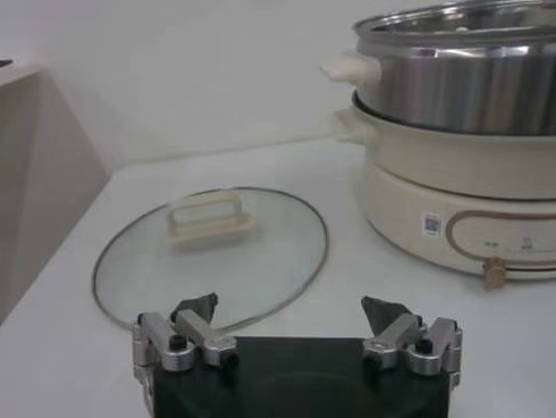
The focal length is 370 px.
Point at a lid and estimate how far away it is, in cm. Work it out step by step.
Location: (233, 243)
Edges: (99, 258), (325, 258)
Size in pixels = 325 - 99 = 226 px
True size ≈ 27.6 cm
Distance = focal length × true size / size in pixels = 370 × 27.6 / 226 = 45.2 cm
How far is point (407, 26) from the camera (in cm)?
44.3
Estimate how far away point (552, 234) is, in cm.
31.0
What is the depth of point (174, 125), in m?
0.694
